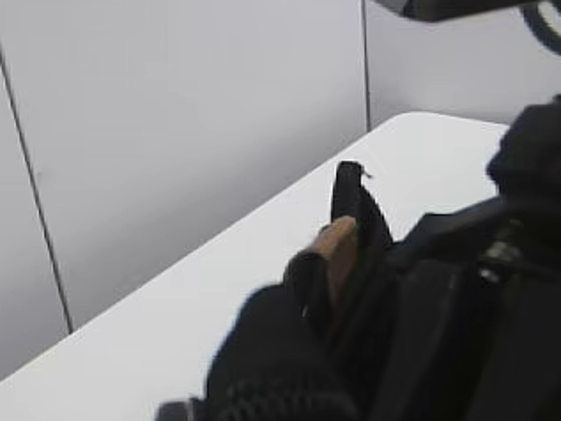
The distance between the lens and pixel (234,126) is 0.819 meters.
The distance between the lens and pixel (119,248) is 0.738 meters.
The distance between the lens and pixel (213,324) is 0.587 meters.
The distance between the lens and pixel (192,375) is 0.541 meters.
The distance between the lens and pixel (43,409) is 0.525 meters.
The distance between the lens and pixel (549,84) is 0.828 meters.
